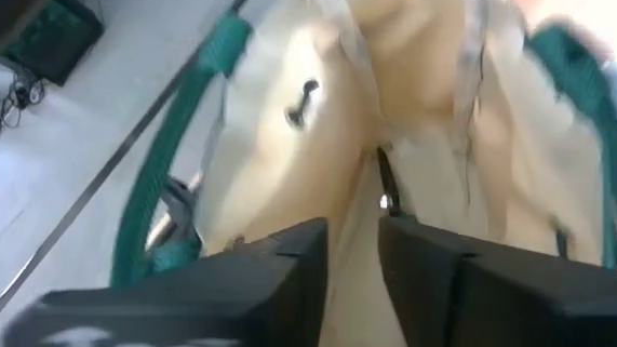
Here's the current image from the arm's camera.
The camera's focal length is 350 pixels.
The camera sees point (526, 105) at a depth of 0.3 feet.
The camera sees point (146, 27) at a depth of 7.0 feet.
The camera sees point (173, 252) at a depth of 0.3 feet.
